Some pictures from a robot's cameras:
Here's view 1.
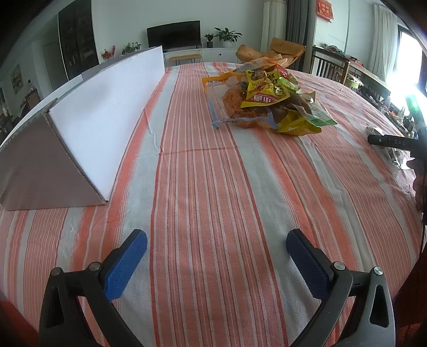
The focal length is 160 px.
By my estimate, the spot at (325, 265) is 0.06 meters from the camera.
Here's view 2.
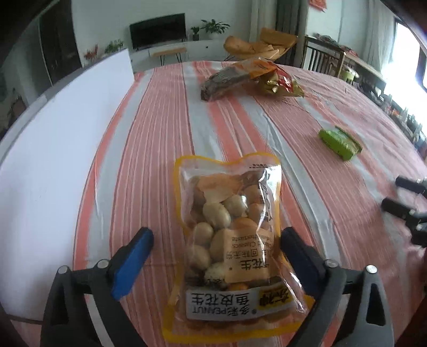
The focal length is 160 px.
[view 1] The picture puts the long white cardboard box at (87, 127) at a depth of 0.10 meters.
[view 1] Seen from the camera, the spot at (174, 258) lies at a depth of 0.10 meters.
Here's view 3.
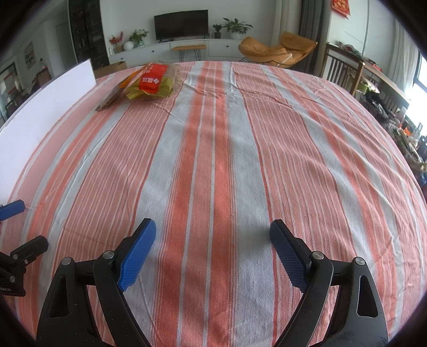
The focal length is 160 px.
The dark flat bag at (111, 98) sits 0.24 meters from the camera.
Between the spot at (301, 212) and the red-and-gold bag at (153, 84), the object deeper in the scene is the red-and-gold bag at (153, 84).
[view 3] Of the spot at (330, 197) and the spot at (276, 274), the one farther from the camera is the spot at (330, 197).
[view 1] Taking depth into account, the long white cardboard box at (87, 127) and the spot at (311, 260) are 0.18 meters apart.
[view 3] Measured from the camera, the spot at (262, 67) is 0.38 meters away.
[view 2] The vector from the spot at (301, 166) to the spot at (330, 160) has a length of 0.05 meters.
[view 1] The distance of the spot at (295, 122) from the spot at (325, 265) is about 0.17 meters.
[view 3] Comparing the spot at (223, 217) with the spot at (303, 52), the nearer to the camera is the spot at (223, 217).
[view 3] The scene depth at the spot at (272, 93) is 0.26 meters.
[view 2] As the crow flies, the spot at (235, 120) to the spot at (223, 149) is 0.06 meters.
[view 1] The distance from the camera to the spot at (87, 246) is 0.10 meters.
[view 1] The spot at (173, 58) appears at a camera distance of 1.86 meters.
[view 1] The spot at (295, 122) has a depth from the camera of 0.18 meters.
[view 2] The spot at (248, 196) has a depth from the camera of 0.11 meters.
